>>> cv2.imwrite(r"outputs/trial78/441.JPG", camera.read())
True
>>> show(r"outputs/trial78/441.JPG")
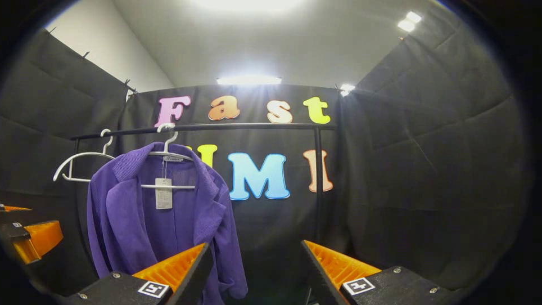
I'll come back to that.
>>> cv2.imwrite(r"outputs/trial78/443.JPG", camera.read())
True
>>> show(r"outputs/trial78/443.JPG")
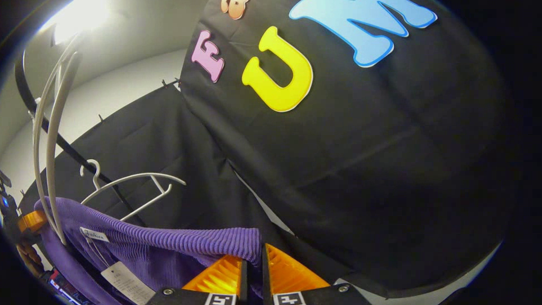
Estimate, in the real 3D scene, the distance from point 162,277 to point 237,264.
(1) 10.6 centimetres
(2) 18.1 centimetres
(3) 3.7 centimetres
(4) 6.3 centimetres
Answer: 1
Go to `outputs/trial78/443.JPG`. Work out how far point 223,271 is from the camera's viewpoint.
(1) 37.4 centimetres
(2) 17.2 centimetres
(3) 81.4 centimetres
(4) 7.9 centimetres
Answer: 4
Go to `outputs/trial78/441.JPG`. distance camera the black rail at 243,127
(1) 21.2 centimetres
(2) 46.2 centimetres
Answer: 2
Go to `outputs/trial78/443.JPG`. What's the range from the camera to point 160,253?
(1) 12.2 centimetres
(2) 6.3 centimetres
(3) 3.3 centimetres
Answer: 1
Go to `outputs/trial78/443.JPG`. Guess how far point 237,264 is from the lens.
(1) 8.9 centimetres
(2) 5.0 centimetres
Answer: 1
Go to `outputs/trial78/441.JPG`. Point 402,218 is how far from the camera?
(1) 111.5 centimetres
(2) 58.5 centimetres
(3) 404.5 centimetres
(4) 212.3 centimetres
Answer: 2
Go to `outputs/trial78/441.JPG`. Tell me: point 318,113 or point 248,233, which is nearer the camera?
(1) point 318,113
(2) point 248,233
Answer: 2
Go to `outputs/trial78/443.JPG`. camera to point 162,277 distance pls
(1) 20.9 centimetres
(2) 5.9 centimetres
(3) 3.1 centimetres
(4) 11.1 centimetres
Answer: 4
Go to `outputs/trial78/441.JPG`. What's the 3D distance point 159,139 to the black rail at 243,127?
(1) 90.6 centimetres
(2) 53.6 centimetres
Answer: 1
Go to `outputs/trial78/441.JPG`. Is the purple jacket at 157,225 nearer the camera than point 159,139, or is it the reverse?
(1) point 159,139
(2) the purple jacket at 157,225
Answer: 2
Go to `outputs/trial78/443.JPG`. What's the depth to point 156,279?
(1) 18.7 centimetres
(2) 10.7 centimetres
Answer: 2
